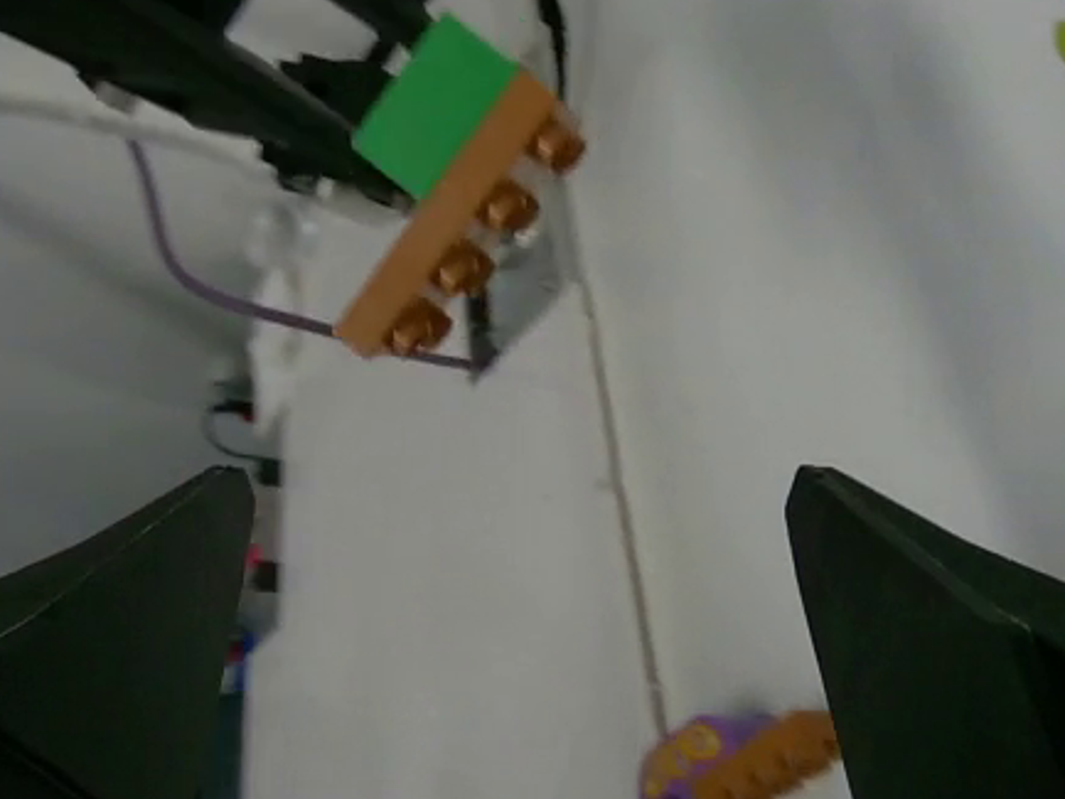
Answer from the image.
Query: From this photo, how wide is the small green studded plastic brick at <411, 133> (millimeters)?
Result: 18 mm
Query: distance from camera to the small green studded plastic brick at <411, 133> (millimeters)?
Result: 186 mm
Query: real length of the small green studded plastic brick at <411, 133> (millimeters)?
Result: 31 mm
